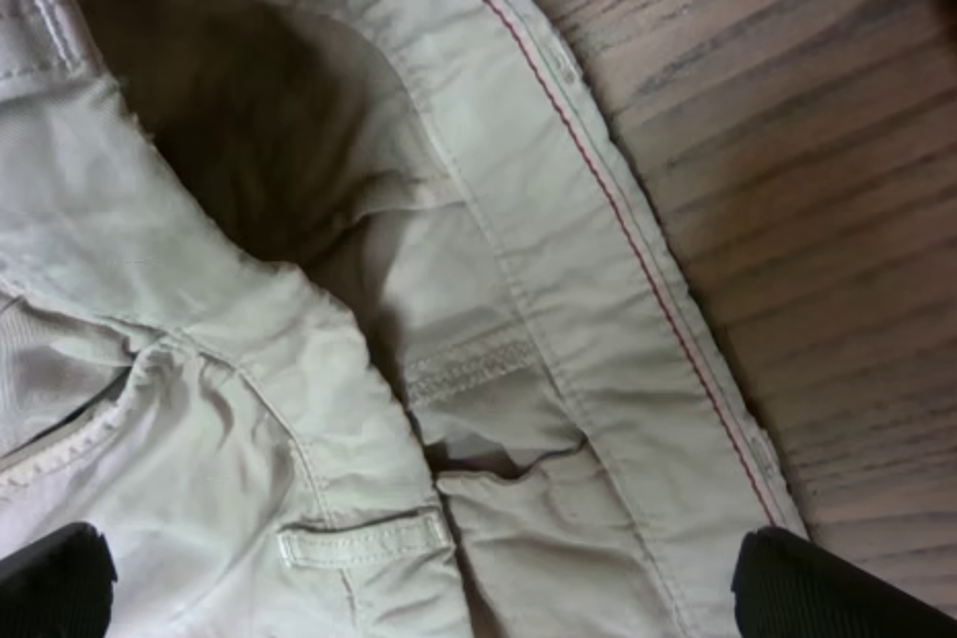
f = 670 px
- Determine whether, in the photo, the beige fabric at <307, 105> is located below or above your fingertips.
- Above.
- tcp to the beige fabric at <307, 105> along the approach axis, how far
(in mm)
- 114 mm.
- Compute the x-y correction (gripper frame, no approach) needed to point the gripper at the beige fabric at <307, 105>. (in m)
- 0.031 m to the left and 0.048 m up.
